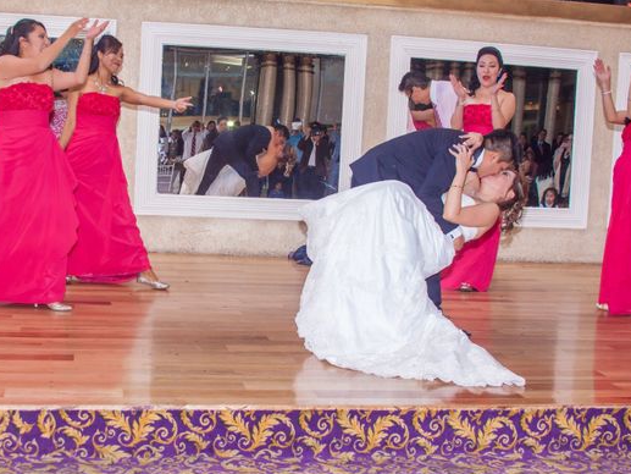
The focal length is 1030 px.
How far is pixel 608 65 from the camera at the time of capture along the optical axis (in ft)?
27.4

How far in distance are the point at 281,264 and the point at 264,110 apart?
3.94ft

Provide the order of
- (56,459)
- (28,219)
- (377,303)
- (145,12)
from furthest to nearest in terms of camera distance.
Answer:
(145,12)
(28,219)
(377,303)
(56,459)

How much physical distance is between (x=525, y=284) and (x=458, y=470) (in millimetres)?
3816

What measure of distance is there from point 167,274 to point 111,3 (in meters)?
2.22

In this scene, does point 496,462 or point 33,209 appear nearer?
point 496,462

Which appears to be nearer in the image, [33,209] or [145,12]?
[33,209]

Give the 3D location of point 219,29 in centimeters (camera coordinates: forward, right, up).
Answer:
(775, -73, 156)

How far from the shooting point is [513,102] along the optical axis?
22.4 ft

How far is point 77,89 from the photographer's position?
5.98 metres

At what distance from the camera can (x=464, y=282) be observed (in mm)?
6788

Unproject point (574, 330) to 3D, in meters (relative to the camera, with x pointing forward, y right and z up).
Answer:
(5.57, 1.39, -0.50)

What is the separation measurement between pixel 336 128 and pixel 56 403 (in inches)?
190

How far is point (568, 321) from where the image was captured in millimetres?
5828

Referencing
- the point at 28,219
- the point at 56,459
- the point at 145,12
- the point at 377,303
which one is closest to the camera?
the point at 56,459

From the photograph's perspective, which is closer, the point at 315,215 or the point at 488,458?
the point at 488,458

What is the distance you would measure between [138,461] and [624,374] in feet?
7.27

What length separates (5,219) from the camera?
5.23 m

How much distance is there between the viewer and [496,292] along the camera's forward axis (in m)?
6.79

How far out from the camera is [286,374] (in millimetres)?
4212

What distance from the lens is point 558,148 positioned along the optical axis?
838cm

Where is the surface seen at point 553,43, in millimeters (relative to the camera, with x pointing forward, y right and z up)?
(8263, 1899, 1544)

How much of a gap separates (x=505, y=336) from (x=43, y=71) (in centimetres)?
274
